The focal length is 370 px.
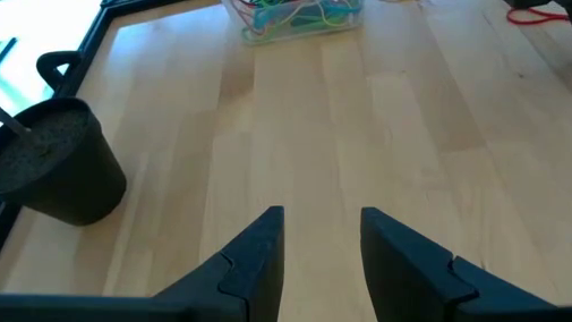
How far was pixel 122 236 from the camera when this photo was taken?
1.236 feet

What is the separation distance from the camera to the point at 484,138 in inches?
14.06

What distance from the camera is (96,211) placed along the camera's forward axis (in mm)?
384

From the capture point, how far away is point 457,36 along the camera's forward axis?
455 mm

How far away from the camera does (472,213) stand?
314 mm

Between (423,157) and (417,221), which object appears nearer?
(417,221)

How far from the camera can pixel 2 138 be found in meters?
0.37

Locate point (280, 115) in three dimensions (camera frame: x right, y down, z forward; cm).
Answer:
(-0.7, -5.5, 43.7)

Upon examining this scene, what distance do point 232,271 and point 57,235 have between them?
0.41 meters

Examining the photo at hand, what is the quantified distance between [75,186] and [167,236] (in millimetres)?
98

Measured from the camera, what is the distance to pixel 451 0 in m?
0.50

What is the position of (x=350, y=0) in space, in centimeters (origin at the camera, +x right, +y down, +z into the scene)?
(8.4, -21.0, 48.1)

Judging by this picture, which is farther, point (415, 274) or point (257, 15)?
point (257, 15)

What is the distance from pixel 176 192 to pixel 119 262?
8.9 cm

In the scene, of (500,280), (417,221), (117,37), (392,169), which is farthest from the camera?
(117,37)

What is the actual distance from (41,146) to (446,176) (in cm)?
39.2

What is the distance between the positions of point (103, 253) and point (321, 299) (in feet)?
0.74

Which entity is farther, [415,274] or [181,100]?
[181,100]

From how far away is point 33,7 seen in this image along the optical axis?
323.9 centimetres

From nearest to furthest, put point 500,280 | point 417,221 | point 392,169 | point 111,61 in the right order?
point 500,280, point 417,221, point 392,169, point 111,61

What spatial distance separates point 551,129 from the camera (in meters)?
0.35

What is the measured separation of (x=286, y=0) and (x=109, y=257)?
409mm

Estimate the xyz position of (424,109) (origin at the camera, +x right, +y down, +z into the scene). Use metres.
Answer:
(0.148, -0.055, 0.395)
